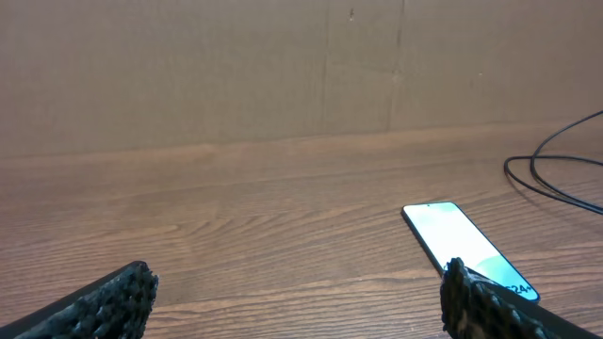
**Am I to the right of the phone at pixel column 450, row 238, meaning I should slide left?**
no

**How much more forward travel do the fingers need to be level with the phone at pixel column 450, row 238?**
0.211 m

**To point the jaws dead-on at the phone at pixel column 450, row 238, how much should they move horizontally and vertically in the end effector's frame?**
0.172 m right and 0.154 m down

